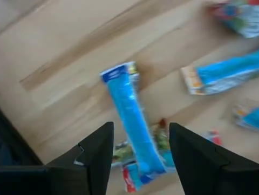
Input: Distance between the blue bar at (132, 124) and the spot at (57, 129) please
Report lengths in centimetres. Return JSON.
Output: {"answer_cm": 10.5}
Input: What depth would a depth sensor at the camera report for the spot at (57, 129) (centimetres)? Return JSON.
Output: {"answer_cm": 22.6}
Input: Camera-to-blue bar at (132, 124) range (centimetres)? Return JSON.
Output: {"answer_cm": 19.0}
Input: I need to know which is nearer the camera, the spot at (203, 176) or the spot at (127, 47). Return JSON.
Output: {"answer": "spot at (203, 176)"}
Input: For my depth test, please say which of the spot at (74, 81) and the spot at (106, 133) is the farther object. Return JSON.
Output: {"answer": "spot at (74, 81)"}
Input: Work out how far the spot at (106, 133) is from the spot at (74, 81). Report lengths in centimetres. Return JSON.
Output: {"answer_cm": 14.0}
